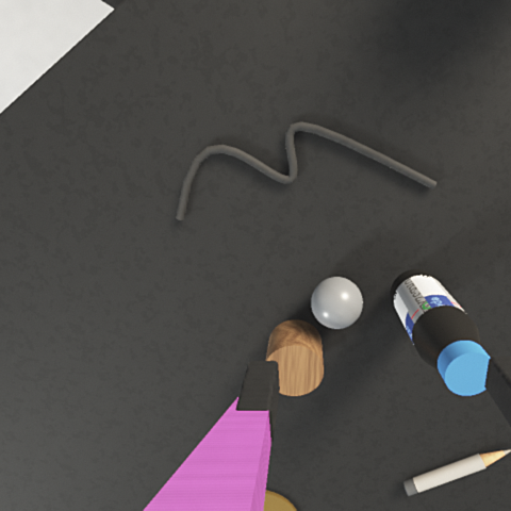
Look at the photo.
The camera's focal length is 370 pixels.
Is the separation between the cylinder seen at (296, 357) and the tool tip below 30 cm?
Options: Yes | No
Yes
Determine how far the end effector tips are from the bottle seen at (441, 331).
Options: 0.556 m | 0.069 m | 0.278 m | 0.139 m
0.139 m
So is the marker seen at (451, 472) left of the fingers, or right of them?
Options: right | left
right
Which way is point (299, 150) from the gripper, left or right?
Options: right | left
left
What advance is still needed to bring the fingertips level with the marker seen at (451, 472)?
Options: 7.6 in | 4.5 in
7.6 in
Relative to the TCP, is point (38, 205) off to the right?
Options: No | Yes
No
